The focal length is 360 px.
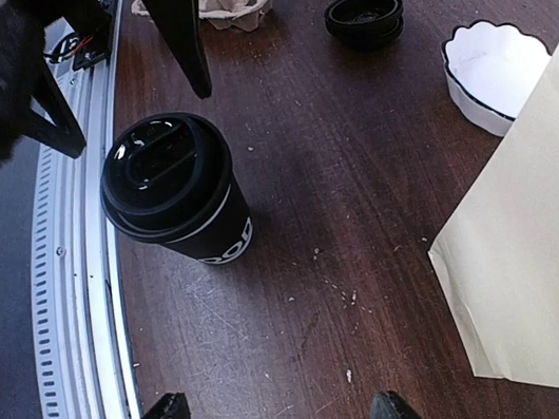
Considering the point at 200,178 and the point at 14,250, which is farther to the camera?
the point at 14,250

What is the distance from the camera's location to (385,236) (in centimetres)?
28.5

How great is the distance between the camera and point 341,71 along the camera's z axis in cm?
36.3

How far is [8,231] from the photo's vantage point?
14.67 inches

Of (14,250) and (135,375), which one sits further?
(14,250)

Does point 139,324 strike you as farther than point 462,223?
Yes

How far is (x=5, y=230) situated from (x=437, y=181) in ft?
1.665

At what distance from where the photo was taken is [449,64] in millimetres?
290

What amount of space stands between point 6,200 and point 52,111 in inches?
12.95

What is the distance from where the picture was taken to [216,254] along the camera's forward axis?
24.8 centimetres

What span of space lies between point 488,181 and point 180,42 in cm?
15.1

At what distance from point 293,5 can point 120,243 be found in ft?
1.194

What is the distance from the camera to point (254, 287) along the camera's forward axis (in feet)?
0.952

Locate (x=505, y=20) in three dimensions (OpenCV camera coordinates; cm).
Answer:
(29.4, -24.7, 35.7)

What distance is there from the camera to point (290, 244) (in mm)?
299

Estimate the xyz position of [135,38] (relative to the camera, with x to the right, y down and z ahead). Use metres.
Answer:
(-0.216, -0.260, 0.470)

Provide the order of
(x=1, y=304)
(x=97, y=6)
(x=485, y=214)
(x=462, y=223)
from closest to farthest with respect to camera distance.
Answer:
(x=485, y=214) < (x=462, y=223) < (x=1, y=304) < (x=97, y=6)

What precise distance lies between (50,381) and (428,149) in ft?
1.441

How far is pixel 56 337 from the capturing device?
0.303 meters

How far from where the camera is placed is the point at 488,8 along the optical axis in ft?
1.214

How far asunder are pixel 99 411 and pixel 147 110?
1.092 feet

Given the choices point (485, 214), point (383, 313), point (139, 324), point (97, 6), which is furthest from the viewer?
point (97, 6)

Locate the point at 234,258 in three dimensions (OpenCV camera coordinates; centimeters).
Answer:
(-3.6, 3.9, 28.2)
